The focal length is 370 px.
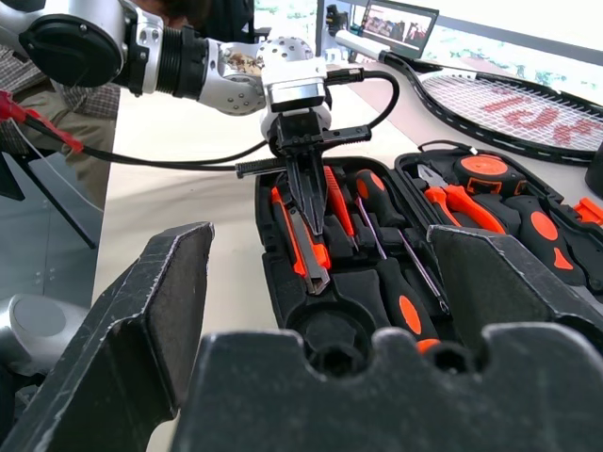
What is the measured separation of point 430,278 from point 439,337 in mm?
48

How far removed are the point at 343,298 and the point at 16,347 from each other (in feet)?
1.004

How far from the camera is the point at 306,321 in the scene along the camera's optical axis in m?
0.249

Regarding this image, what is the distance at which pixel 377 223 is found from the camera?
0.327m

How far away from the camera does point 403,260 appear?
0.305 metres

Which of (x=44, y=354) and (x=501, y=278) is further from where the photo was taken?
(x=44, y=354)

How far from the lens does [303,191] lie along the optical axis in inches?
12.25

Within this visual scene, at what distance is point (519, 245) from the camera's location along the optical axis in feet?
0.243

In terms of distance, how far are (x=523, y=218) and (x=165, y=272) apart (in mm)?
346

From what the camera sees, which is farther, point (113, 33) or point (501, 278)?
point (113, 33)

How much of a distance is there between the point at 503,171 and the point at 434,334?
224 millimetres

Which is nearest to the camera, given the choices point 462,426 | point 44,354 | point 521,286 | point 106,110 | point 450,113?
point 462,426

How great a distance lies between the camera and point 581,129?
53.3cm

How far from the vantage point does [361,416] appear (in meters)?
0.042

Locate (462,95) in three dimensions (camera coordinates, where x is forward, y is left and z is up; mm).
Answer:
(641, -284, 219)

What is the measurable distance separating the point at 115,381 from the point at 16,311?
15.42 inches

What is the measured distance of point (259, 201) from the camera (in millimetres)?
335

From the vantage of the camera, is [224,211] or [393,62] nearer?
[224,211]

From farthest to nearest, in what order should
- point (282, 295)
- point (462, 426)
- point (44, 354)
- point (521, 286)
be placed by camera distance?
point (44, 354), point (282, 295), point (521, 286), point (462, 426)

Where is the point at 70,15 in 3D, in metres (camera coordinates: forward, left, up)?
(0.261, 0.160, 0.146)

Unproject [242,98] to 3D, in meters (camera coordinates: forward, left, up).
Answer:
(0.352, 0.051, 0.117)

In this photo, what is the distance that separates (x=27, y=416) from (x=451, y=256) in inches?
3.46

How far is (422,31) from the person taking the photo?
2.968ft
